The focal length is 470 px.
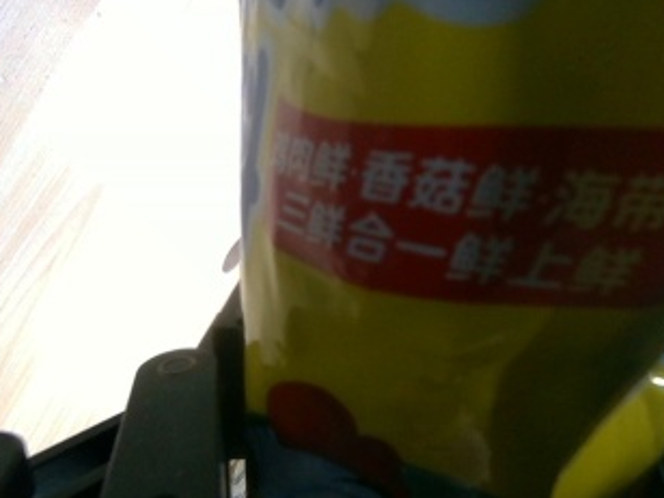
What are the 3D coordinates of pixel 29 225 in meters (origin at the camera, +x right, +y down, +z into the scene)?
(-0.158, -0.012, 0.252)

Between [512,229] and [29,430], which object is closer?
[512,229]

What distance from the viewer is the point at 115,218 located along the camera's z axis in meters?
0.32

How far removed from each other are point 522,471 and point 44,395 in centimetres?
39.9

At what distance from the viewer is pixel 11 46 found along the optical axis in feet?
0.63

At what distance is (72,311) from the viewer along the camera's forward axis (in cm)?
33.2

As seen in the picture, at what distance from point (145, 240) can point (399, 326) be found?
0.35 meters

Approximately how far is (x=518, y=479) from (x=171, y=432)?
0.05 m

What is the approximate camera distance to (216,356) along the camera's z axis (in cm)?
8.3

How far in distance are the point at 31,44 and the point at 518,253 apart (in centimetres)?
22.4

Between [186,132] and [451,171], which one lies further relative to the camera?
[186,132]

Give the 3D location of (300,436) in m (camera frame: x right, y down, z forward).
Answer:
(-0.004, 0.027, 0.067)

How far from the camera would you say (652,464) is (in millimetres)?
61

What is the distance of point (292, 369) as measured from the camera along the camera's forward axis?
0.07m

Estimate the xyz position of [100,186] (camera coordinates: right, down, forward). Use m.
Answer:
(-0.138, -0.037, 0.285)

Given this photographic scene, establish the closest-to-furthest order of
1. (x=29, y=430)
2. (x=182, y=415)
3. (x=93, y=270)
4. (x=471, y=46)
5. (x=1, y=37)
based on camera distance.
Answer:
(x=471, y=46)
(x=182, y=415)
(x=1, y=37)
(x=93, y=270)
(x=29, y=430)

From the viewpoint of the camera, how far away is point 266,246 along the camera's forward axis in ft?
0.21

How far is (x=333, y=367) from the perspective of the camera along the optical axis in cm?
6.1

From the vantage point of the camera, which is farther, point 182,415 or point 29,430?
point 29,430

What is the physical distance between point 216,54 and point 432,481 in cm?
31.1

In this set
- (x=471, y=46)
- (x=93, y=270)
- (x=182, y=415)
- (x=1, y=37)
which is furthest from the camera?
(x=93, y=270)

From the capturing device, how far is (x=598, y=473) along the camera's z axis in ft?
0.20

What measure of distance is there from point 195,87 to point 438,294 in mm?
301
